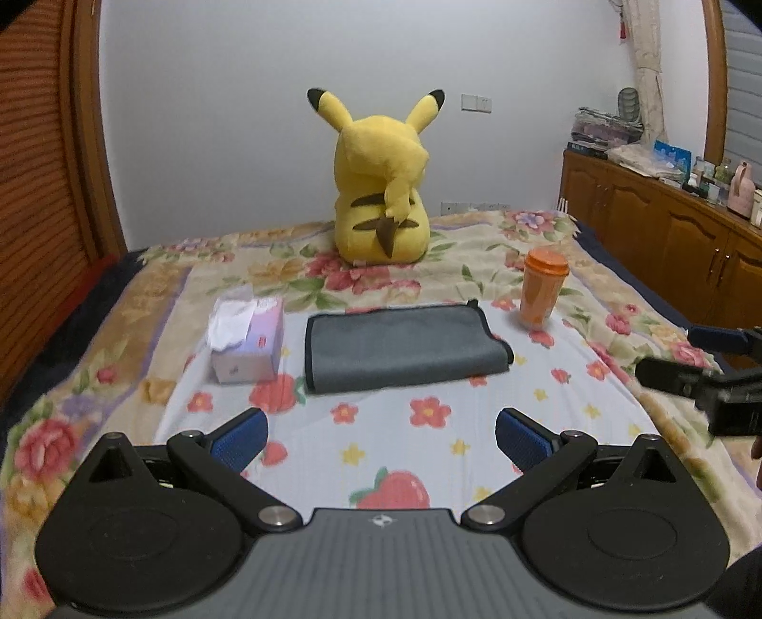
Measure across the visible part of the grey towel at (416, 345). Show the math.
Real size ≈ 29.9 cm
Edge pixels: (305, 355), (497, 338)
Size in pixels = sqrt((497 - 305)^2 + (355 - 338)^2) = 193 px
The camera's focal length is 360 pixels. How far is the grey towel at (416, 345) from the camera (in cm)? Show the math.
Distance from the camera = focal length * real size / size in pixels = 360 * 29.9 / 193 = 55.8 cm
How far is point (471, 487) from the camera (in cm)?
34.9
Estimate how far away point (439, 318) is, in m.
0.605
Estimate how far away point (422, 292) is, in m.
0.742
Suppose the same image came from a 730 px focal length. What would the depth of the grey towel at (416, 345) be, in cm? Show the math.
Distance from the camera = focal length * real size / size in pixels = 730 * 29.9 / 193 = 113.1 cm
